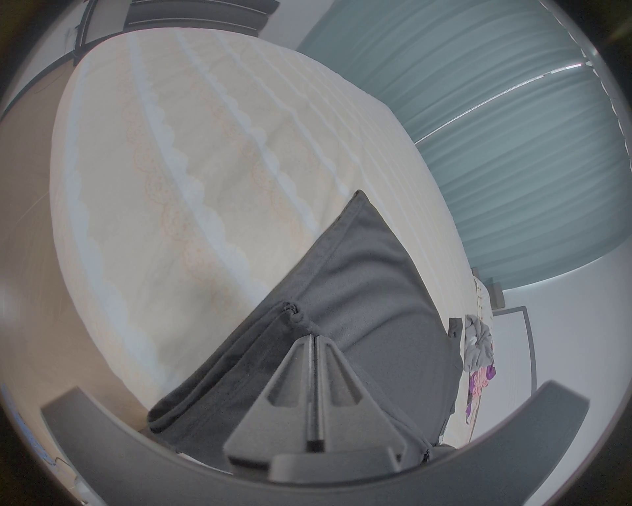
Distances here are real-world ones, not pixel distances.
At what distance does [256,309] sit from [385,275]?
15.1 centimetres

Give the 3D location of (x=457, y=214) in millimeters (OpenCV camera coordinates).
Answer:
(1255, -339, 1209)

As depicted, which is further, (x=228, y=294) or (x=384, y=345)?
(x=384, y=345)

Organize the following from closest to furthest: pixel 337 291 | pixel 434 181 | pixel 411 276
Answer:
pixel 337 291
pixel 411 276
pixel 434 181

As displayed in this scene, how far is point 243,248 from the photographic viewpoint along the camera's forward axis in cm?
11.0

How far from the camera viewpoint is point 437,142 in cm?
102.4

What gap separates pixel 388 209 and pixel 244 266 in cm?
25.2

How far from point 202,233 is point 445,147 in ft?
5.438

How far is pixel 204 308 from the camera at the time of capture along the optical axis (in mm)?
86

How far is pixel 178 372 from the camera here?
2.61 inches

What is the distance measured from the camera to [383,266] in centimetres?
19.5

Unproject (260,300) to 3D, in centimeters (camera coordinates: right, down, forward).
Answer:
(-3.6, 3.1, 10.9)

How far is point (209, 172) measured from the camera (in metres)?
0.104

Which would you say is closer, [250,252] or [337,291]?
[250,252]

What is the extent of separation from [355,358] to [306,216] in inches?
5.33

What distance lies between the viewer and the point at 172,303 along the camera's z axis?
0.248ft

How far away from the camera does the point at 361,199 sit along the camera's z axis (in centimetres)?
21.3

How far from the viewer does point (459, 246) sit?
833 mm

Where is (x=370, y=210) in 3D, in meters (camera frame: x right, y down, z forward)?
(0.072, -0.056, 0.215)

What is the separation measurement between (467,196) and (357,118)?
4.545 feet

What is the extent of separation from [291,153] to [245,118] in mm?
60

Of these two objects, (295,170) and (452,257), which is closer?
(295,170)

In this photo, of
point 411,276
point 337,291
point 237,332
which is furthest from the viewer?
point 411,276
